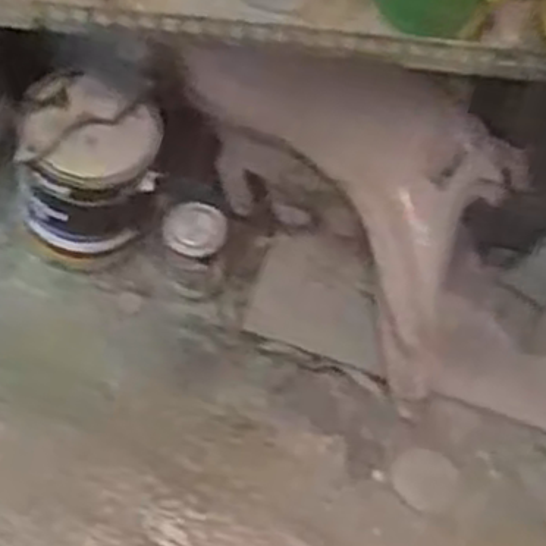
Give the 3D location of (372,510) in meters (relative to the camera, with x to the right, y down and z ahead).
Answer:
(0.119, 0.287, 1.225)

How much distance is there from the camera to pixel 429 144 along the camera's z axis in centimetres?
124.3

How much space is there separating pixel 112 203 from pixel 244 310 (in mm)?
235

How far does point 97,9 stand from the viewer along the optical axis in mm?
887

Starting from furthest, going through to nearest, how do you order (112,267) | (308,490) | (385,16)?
1. (112,267)
2. (308,490)
3. (385,16)

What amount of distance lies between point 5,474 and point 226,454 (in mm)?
277

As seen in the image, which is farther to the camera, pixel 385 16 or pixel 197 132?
pixel 197 132

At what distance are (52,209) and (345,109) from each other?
38.4 centimetres

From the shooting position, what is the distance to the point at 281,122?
50.12 inches

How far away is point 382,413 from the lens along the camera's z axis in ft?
4.142

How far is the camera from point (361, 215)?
4.193 ft

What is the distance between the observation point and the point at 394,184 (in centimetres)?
124.6

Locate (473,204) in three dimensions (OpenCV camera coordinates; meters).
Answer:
(0.256, -0.087, 1.322)

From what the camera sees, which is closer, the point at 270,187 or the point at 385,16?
the point at 385,16

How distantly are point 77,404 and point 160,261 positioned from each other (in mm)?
224

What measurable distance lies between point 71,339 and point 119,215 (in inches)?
7.66

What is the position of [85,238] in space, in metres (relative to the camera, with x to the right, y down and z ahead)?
(-0.244, -0.045, 1.314)

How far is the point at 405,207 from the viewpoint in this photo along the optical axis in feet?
4.077

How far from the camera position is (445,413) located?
4.130 ft

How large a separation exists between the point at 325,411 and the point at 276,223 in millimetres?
256

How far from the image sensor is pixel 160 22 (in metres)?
0.909

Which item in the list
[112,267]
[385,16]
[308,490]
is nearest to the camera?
[385,16]

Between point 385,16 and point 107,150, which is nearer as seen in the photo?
point 385,16
